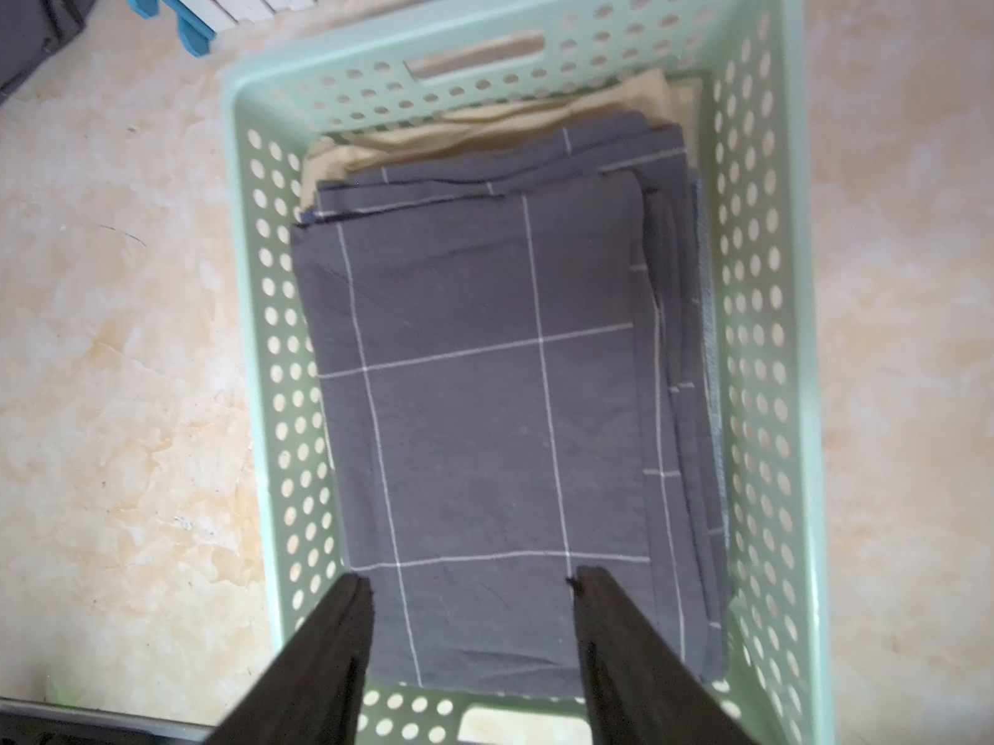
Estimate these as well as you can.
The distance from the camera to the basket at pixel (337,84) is 21.1 centimetres.
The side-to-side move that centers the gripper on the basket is 6.5 centimetres to the left.
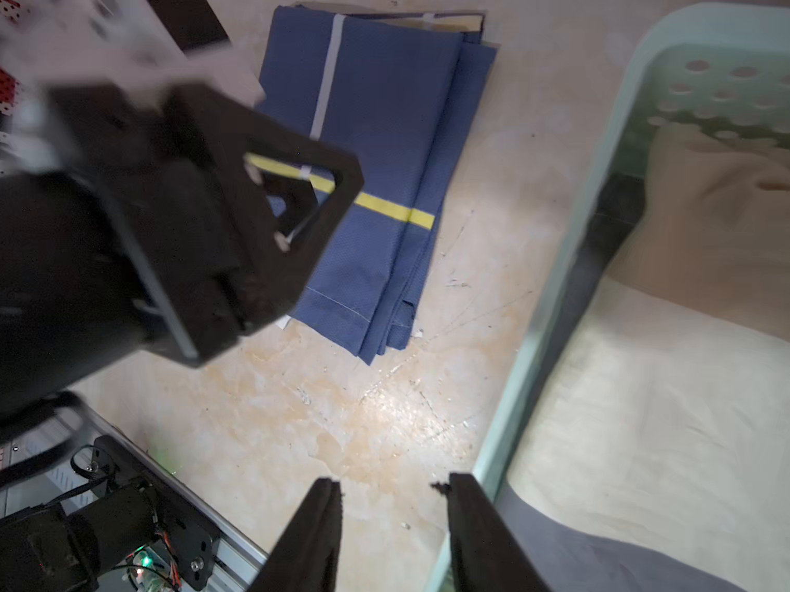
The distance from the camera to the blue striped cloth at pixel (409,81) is 24.1 centimetres.
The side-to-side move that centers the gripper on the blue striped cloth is 1.4 centimetres to the right.
